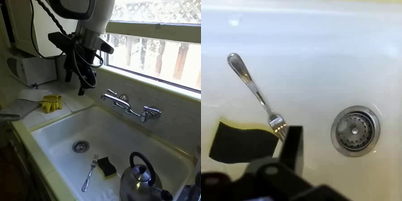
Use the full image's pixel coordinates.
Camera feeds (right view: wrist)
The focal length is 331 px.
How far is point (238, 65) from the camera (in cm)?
61.4
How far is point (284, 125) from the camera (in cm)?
65.6
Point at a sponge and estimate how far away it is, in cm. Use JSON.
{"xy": [243, 143], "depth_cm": 64.2}
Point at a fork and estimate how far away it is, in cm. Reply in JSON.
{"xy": [253, 89], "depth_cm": 62.9}
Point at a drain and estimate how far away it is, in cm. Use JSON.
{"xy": [355, 130], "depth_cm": 71.0}
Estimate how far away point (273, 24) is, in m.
0.615
